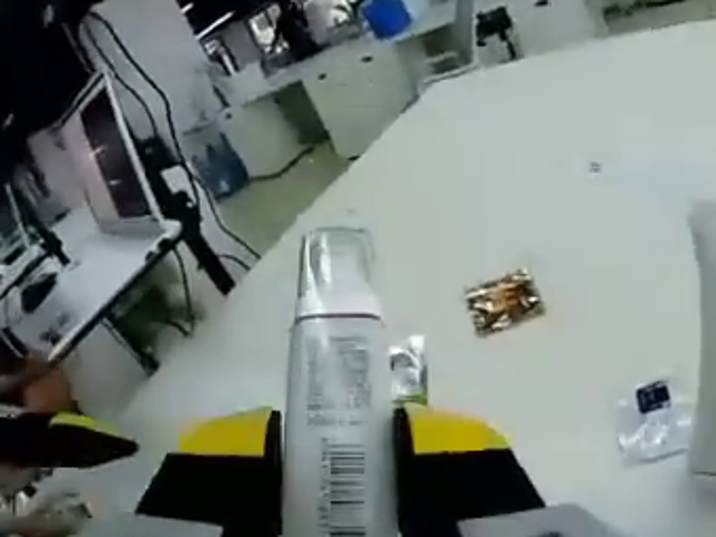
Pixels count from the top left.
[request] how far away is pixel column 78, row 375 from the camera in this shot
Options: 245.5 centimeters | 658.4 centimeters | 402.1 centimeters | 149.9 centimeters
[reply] 149.9 centimeters
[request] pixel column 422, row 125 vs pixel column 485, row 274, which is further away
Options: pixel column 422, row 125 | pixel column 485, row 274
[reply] pixel column 422, row 125
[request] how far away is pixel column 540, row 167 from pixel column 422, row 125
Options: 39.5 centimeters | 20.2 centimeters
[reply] 39.5 centimeters
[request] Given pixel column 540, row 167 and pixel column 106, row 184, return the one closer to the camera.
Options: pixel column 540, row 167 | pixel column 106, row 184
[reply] pixel column 540, row 167
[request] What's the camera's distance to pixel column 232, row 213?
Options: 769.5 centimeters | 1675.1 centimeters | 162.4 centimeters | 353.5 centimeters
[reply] 353.5 centimeters
